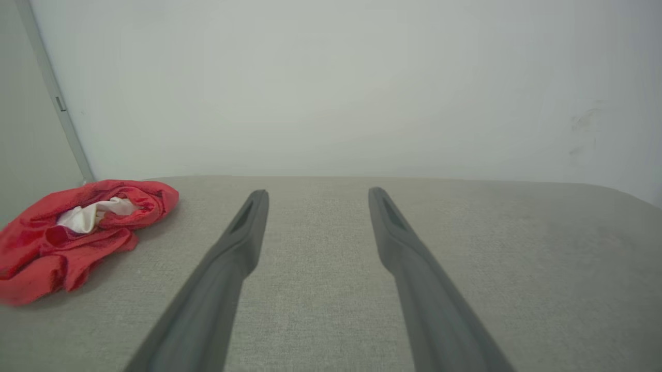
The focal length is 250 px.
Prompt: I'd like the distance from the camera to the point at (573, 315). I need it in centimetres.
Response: 23.5 cm, roughly.

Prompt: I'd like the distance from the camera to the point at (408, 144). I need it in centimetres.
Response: Looks like 68.5 cm.

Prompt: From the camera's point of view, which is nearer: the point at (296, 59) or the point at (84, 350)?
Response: It looks like the point at (84, 350) is nearer.

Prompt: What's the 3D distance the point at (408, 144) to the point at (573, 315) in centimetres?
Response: Approximately 50.6 cm.

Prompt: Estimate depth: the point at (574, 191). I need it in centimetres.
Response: Depth: 50.3 cm.

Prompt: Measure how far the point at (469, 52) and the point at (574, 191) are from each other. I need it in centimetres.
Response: It comes to 38.2 cm.

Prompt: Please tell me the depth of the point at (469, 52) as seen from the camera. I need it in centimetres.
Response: Somewhere near 59.2 cm.

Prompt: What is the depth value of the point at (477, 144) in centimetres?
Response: That's 69.4 cm.

